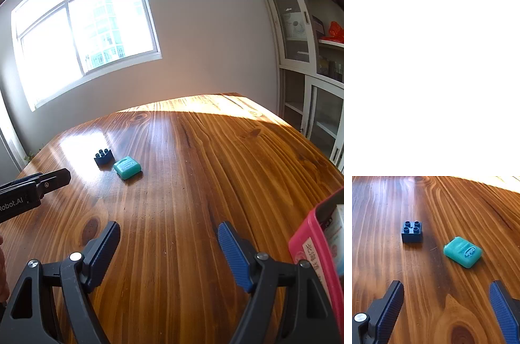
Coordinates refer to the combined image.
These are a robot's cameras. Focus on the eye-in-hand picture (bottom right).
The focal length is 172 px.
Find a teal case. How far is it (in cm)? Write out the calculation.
Location: (463, 251)
Endpoints: (447, 243), (478, 260)
Span in the image = sqrt((478 - 447)**2 + (260 - 243)**2) = 35 px
Actual span ~ 5.2 cm
Distance = focal length * actual span / span in the image = 172 * 5.2 / 35 = 25.6 cm
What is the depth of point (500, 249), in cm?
27.9
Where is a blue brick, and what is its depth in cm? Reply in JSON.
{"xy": [412, 232], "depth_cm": 27.0}
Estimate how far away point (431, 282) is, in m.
0.23
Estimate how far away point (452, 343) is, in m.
0.16
